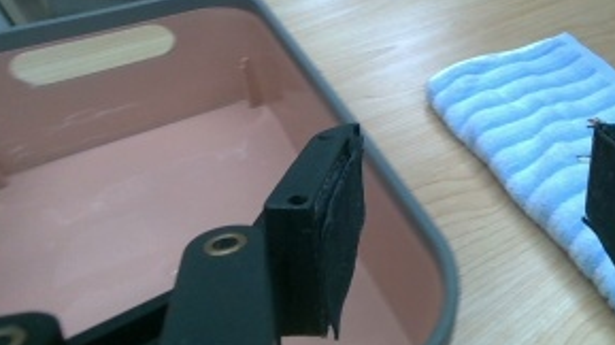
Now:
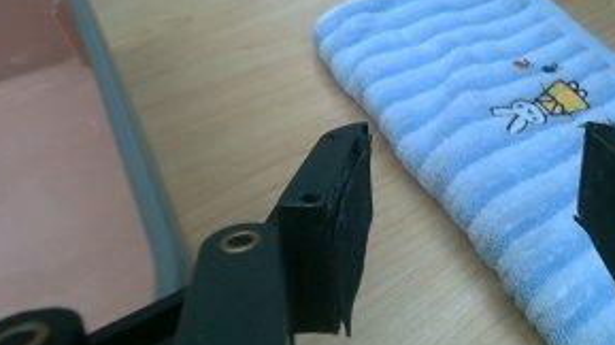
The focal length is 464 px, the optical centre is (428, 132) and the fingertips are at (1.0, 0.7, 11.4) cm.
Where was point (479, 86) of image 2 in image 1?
[566, 138]
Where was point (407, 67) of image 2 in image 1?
[508, 120]
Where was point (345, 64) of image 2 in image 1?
[458, 116]
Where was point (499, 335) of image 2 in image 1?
[594, 326]
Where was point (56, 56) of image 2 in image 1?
[233, 98]
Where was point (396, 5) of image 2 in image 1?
[491, 68]
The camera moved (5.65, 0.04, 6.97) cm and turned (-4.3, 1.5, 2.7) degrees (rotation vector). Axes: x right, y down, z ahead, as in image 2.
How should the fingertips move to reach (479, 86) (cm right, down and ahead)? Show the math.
In image 1: (566, 138)
Lens distortion: small
With the camera's turn undone = (566, 138) rotated by (4.3, -1.5, -2.7) degrees = (552, 97)
Parallax in x = 552 - 479 = 73 px
Pixels from centre = 552 - 428 = 124 px
Depth = (focal length · move right - pixels from centre · move ahead) / parallax = (464 · 5.65 - 124 · 6.97) / 73 = (2621.6 - 864.28) / 73 = 1757.32 / 73 = 24.1 cm
Right of the camera = (x - centre x) · depth / focal length = (479 - 428) · 24.1 / 464 = 2.6 cm
Down from the camera = (y - centre y) · depth / focal length = (86 - 132) · 24.1 / 464 = -2.4 cm
From the fingertips = (right, down, depth) - fingertips = (2.6, -2.4, 24.1) - (1.0, 0.7, 11.4) = (1.6, -3.1, 12.7) cm
Is that point where the fingertips would close? no
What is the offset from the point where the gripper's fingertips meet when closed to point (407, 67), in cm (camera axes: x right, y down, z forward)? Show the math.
In image 1: (508, 120)
Lens distortion: small
With the camera's turn undone = (508, 120) rotated by (4.3, -1.5, -2.7) degrees = (494, 82)
Parallax in x = 494 - 407 = 87 px
Pixels from centre = 494 - 428 = 66 px
Depth = (focal length · move right - pixels from centre · move ahead) / parallax = (464 · 5.65 - 66 · 6.97) / 87 = (2621.6 - 460.02) / 87 = 2161.58 / 87 = 24.8 cm
Right of the camera = (x - centre x) · depth / focal length = (407 - 428) · 24.8 / 464 = -1.1 cm
Down from the camera = (y - centre y) · depth / focal length = (67 - 132) · 24.8 / 464 = -3.5 cm
From the fingertips = (right, down, depth) - fingertips = (-1.1, -3.5, 24.8) - (1.0, 0.7, 11.4) = (-2.1, -4.2, 13.4) cm
Is that point where the fingertips would close? no
